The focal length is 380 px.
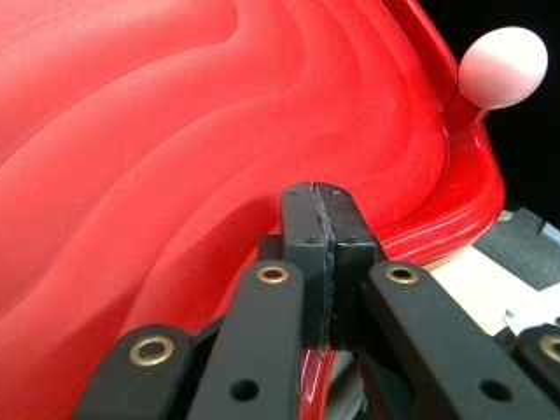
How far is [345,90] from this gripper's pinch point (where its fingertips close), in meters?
0.06

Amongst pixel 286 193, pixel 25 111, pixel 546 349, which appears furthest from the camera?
pixel 286 193

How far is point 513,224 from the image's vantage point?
5.021 feet

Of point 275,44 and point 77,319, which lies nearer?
point 77,319

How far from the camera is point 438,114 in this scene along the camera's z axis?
167 mm

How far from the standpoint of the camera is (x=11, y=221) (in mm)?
71

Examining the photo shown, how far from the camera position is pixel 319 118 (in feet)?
0.41

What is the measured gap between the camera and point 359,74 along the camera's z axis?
5.56 inches

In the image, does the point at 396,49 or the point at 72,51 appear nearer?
the point at 72,51

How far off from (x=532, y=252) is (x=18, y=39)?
5.709 ft

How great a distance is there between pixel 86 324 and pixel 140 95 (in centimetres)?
5.3

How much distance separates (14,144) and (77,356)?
44 mm

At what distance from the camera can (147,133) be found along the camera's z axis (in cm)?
9.1

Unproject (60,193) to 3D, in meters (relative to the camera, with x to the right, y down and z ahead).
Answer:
(-0.045, -0.003, 0.077)

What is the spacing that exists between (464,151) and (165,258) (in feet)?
0.43

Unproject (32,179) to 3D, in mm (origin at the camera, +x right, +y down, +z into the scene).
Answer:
(-49, -6, 75)

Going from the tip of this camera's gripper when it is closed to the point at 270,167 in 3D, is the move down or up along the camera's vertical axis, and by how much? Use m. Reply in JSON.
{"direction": "up", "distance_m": 0.020}

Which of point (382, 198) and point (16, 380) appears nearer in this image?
point (16, 380)

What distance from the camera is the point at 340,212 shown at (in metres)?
0.09

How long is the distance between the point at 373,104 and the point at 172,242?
0.307 ft

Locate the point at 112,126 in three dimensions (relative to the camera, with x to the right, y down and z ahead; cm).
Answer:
(-3.8, -1.9, 8.6)

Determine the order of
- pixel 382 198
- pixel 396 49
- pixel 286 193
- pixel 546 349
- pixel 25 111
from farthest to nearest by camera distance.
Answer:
pixel 396 49, pixel 382 198, pixel 286 193, pixel 25 111, pixel 546 349

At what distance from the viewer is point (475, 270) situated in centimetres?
54.2

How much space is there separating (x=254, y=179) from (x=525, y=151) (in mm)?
1443

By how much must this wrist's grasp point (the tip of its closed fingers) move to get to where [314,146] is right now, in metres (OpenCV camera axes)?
(0.003, -0.028, 0.008)

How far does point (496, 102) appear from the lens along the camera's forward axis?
0.489 feet

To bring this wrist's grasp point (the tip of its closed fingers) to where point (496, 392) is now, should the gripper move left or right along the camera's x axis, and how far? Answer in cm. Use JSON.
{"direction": "right", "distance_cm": 1.9}
